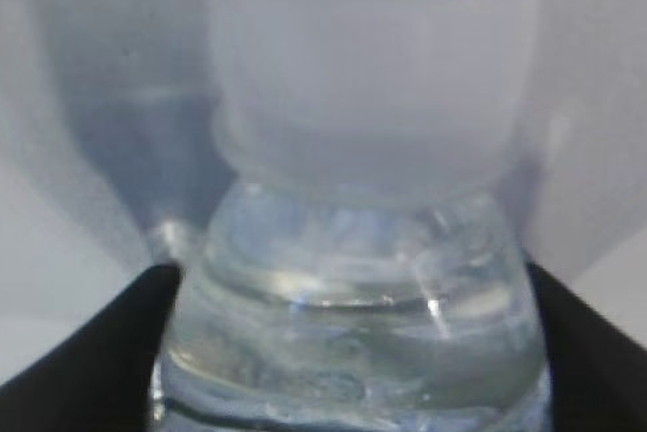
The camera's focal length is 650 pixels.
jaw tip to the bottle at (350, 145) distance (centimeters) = 3.6
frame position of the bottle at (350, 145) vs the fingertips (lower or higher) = higher
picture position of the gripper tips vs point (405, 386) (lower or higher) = higher
